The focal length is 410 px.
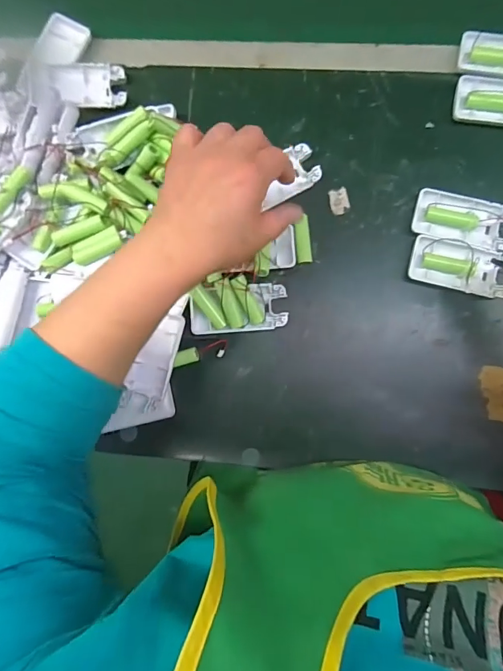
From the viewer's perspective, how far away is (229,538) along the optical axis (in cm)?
21.9

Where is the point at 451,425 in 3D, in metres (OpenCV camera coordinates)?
(0.190, 0.085, 0.380)

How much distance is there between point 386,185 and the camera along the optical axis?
407 millimetres

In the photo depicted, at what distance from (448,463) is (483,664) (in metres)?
0.182

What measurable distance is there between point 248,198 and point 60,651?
10.04 inches

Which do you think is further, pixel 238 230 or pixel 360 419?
pixel 360 419

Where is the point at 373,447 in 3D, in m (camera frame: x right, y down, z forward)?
(0.115, 0.104, 0.379)

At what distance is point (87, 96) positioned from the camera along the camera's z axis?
43.0 cm

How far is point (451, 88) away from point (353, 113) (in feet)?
0.331

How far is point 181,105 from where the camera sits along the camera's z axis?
434 mm

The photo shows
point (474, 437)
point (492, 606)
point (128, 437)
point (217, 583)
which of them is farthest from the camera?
point (128, 437)

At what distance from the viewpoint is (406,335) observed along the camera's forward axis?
0.387 meters

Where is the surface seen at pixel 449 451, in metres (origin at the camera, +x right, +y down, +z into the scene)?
(0.185, 0.107, 0.375)

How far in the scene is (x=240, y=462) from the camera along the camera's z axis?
409mm

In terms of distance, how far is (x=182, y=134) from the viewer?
1.000 ft

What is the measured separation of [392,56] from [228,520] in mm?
464

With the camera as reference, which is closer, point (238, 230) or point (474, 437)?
point (238, 230)

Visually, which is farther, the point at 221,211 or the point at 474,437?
the point at 474,437

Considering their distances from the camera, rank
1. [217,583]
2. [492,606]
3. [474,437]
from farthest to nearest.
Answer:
1. [474,437]
2. [492,606]
3. [217,583]

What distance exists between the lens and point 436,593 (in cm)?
22.9

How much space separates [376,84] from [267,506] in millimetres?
421

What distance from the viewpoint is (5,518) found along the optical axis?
9.59 inches

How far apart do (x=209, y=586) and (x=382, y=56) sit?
0.490 meters
